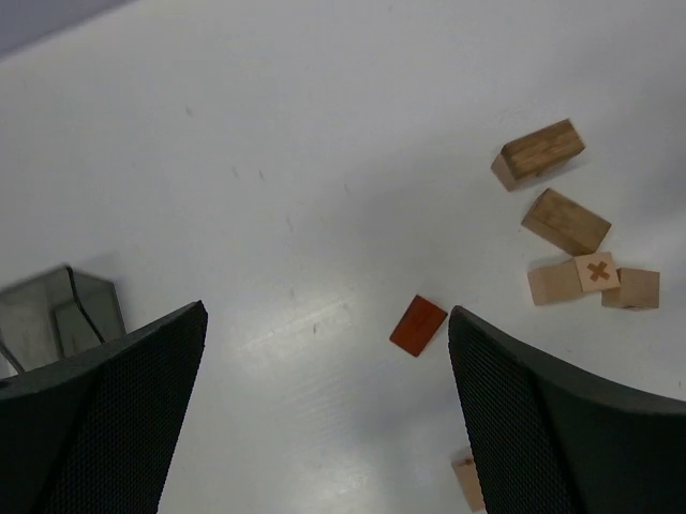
Q: Is the reddish-brown block @ x=422, y=318 found on the right side of the jaws from the camera's view? Reply YES or NO.
A: YES
Q: How far off is the reddish-brown block @ x=422, y=318 from whoever took this picture?
A: ~13.6 inches
Q: What's the camera's distance to the plain light-tan cube @ x=637, y=293?
A: ~13.0 inches
Q: How far must you still advance to be level with the longer block @ x=555, y=218?
A: ~6.7 inches
Q: Which way is the longer block @ x=555, y=218 from the fingertips, left or right, and how far?
A: 7.2 inches right
